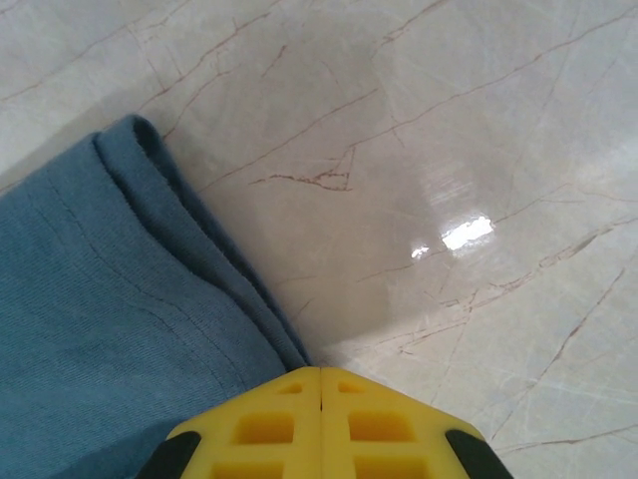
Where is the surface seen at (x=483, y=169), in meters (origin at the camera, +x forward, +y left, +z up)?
(0.086, -0.037, 0.016)

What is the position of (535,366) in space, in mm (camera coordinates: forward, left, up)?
(108, -61, -35)

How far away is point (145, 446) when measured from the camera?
0.11m

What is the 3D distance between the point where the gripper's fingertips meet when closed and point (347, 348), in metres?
0.02

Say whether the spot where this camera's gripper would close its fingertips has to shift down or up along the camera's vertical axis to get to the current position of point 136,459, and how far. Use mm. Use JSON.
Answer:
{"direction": "down", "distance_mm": 31}

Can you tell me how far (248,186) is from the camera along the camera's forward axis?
3.45 inches

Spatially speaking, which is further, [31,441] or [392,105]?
[31,441]

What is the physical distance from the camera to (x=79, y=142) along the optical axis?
0.08m

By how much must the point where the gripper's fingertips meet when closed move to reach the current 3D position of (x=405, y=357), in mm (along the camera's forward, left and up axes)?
(14, -23, 3)

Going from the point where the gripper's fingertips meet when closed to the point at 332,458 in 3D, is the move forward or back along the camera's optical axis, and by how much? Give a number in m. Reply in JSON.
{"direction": "back", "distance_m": 0.037}

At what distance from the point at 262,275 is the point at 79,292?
4.0 centimetres

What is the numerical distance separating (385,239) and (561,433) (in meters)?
0.09

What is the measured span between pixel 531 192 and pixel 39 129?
0.357 feet

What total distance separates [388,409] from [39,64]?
95 mm

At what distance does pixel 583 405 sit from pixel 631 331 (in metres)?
0.03

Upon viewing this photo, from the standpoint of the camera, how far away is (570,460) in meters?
0.12

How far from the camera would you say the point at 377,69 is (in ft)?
0.26

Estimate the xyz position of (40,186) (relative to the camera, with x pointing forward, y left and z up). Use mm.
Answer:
(75, 53, 11)

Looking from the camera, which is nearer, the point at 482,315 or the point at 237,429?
the point at 237,429

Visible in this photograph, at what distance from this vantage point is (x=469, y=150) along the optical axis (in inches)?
3.33

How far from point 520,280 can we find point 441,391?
0.04 m

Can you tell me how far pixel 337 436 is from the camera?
6.1cm

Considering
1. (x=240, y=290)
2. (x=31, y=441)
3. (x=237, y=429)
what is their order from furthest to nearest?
(x=31, y=441)
(x=240, y=290)
(x=237, y=429)

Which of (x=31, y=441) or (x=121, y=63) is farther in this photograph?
(x=31, y=441)

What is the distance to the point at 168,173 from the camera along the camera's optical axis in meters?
0.08

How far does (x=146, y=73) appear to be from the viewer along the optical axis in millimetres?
79

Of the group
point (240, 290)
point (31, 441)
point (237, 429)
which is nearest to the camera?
point (237, 429)
